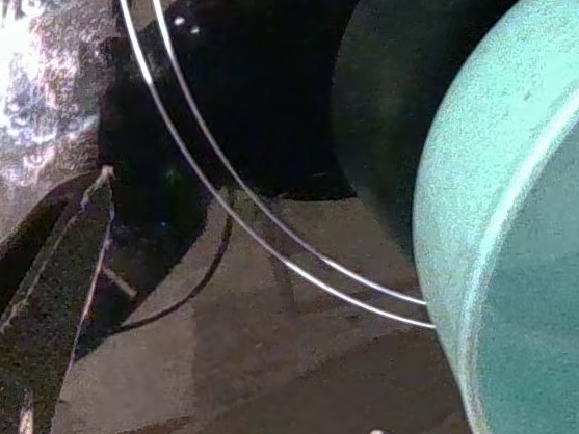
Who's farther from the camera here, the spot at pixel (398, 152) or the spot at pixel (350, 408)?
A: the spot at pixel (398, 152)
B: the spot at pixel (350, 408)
B
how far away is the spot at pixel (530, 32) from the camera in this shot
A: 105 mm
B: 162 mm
A
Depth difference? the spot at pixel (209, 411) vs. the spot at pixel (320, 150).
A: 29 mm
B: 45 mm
A
